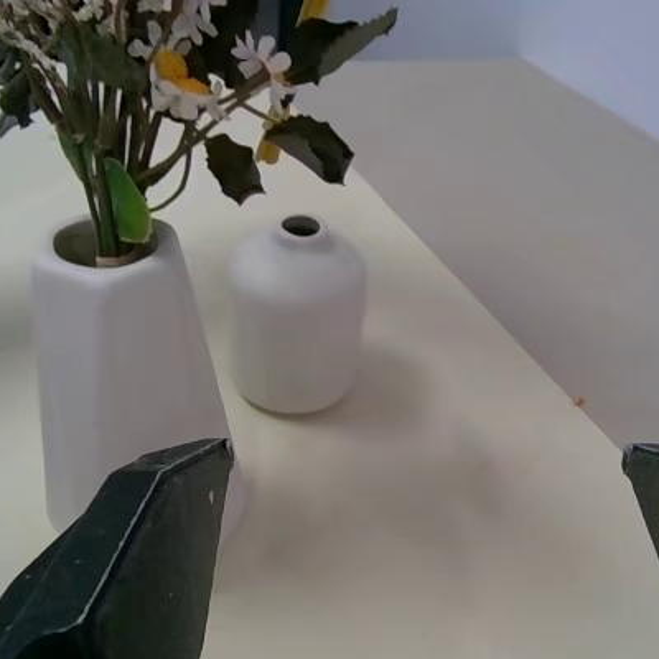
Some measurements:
Q: If I want to set a napkin beside the slim bouquet on the side away from the short rounded white vase, which side of the slim bouquet is that in the image, right or left?
A: left
Q: Seen from the camera, in which direction would pushing the slim bouquet sideways first bring it nearer to the short rounded white vase: left or right?
A: right
